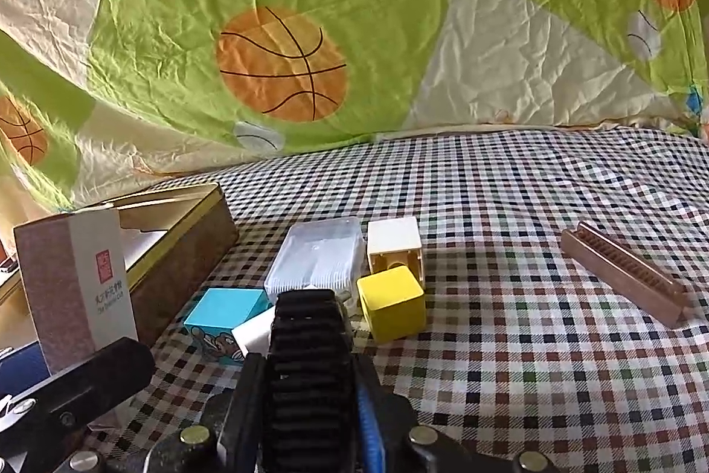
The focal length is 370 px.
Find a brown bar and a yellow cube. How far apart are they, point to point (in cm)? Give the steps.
Brown bar: at (624, 281), depth ~ 15.5 cm
Yellow cube: at (392, 298), depth ~ 18.0 cm
Offset across the image ~ 14.1 cm
Depth offset = 18.0 - 15.5 = 2.5 cm
Total distance = sqrt(offset across the image**2 + depth offset**2) = sqrt(14.1**2 + 2.5**2) = 14.3 cm
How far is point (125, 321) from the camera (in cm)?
12.6
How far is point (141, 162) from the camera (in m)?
0.539
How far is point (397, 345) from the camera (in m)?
0.185
